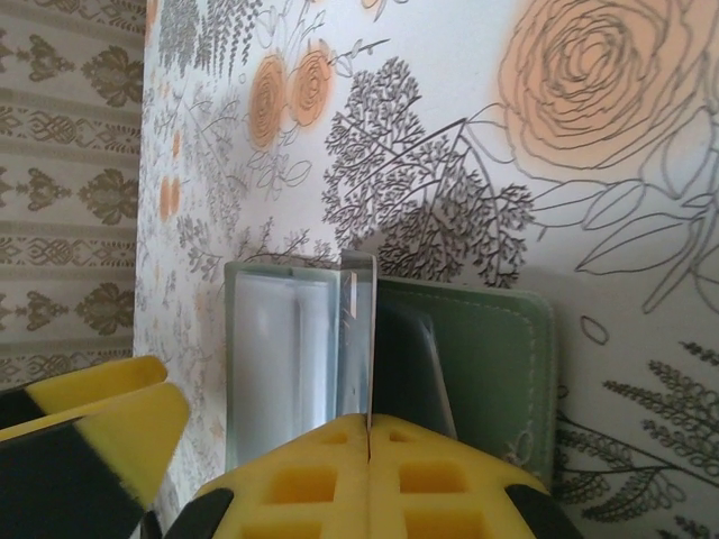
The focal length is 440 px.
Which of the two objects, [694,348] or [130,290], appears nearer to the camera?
[694,348]

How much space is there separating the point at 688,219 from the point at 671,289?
1.0 cm

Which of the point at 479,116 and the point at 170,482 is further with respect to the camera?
the point at 170,482

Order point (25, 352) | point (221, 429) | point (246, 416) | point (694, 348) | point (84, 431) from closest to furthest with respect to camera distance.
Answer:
point (694, 348) < point (84, 431) < point (246, 416) < point (221, 429) < point (25, 352)

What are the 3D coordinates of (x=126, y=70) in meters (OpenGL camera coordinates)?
(-0.283, 0.238, -0.519)

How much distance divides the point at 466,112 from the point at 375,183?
0.035 m

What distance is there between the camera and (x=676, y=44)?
2.52 inches

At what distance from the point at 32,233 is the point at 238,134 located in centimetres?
42.2

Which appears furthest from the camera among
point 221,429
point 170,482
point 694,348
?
point 170,482

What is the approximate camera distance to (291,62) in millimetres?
170

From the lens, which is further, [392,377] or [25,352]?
[25,352]

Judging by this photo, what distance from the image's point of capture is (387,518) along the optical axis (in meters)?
0.056

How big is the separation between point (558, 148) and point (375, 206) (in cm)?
5.6

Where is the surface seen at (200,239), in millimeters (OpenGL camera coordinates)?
(-102, 18, -274)

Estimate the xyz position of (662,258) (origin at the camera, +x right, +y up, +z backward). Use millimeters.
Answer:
(45, 2, -65)

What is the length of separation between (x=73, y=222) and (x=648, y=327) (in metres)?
0.598

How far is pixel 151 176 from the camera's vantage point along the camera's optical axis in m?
0.420

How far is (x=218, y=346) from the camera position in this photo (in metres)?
0.242

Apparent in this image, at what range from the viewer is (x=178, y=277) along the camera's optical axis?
323 millimetres

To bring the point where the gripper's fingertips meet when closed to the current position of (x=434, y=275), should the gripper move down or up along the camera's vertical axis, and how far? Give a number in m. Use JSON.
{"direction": "up", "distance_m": 0.034}

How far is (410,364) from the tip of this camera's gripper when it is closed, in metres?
0.020

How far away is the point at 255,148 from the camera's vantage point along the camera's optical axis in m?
0.200

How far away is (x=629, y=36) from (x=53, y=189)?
591mm

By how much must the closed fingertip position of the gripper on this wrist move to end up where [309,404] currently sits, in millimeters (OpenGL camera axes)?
(-18, -8, -47)

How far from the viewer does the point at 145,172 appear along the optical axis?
451 millimetres

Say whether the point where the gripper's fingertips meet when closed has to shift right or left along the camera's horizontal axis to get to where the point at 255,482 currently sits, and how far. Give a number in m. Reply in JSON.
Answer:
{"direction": "left", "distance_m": 0.017}

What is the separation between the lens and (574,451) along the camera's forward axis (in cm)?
7.6
